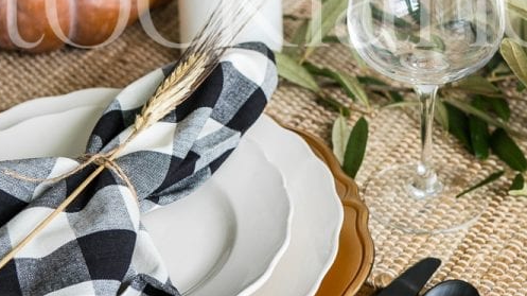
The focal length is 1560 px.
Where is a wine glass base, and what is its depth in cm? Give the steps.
Location: (427, 209)
Edge pixels: (364, 195), (485, 208)
Size in pixels = sqrt((485 - 364)^2 + (208 - 195)^2) = 122 px
Real size: about 7.4 cm
Depth = focal length * real size / size in pixels = 1560 * 7.4 / 122 = 94.6 cm
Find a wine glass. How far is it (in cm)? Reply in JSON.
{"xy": [424, 19], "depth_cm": 92.7}
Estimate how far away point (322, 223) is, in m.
0.880
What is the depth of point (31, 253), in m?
0.825
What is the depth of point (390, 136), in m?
1.026
